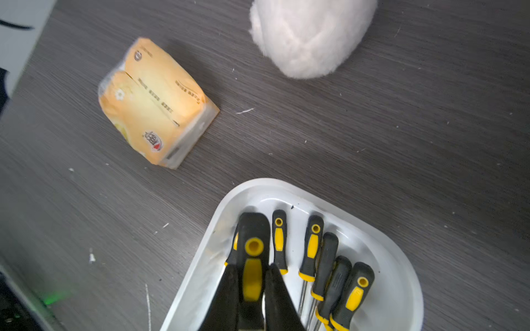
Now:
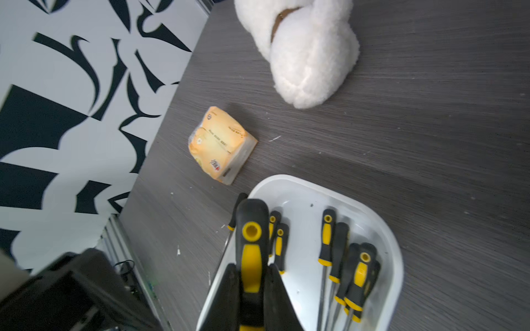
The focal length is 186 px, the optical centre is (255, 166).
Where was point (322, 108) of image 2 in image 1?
[312, 81]
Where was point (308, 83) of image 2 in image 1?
[323, 43]
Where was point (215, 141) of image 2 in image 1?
[151, 102]
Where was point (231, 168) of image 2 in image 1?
[180, 147]
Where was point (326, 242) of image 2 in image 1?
[311, 255]
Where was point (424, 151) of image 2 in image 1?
[419, 158]
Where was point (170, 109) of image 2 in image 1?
[54, 21]
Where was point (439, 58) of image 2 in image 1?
[448, 51]
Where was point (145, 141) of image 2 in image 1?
[4, 72]
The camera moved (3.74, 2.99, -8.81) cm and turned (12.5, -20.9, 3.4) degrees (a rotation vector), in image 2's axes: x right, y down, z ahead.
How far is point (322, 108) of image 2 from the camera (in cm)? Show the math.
In image 1: (312, 81)
Lens distortion: small
Without the rotation = (312, 81) rotated by (-12.5, 20.9, -3.4) degrees = (386, 110)
Parallax in x = 386 - 322 = 64 px
Pixels from centre = 386 - 255 = 131 px
Depth = (focal length × move right - pixels from centre × move ahead) / parallax = (186 × 3.74 - 131 × (-8.81)) / 64 = (695.64 - (-1154.11)) / 64 = 1849.75 / 64 = 28.9 cm
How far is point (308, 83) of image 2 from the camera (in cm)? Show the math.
In image 1: (323, 43)
Lens distortion: small, but non-square pixels can throw off triangulation
Depth ≈ 22.3 cm
